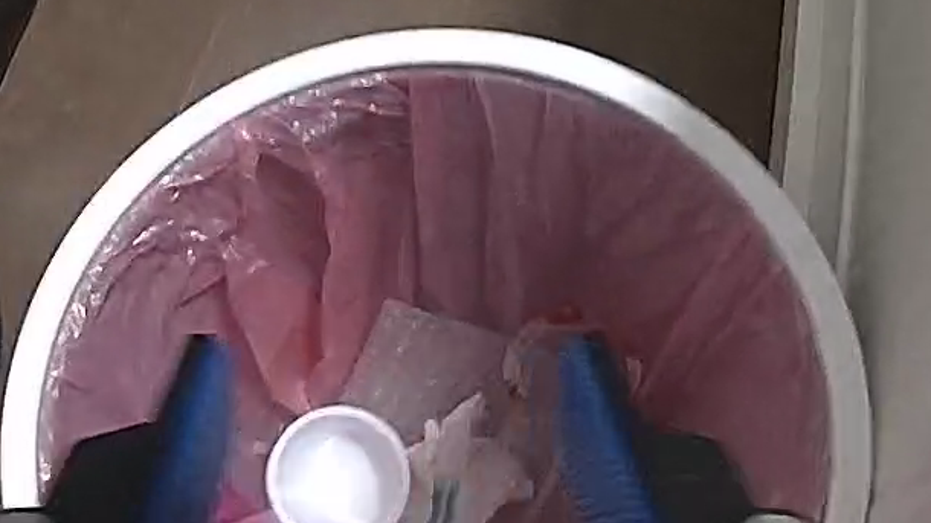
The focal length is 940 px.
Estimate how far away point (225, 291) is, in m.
0.36
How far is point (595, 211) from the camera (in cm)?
34.0
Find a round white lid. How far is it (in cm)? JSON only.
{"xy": [338, 476], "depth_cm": 42.6}
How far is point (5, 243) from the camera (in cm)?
60.2
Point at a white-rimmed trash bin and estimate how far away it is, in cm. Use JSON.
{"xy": [734, 168], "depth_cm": 28.2}
